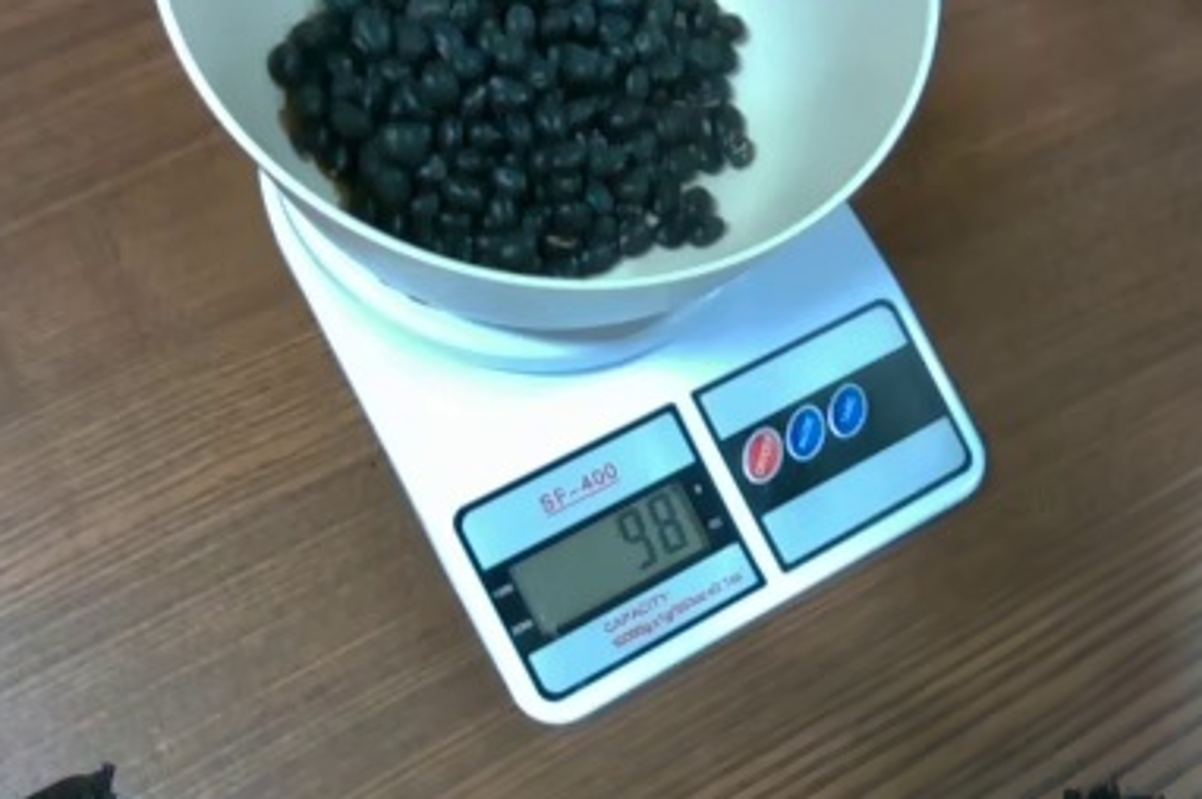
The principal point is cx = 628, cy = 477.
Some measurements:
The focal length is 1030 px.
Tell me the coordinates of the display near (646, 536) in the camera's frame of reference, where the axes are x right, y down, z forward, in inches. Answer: (0.2, 0.6, 10.8)
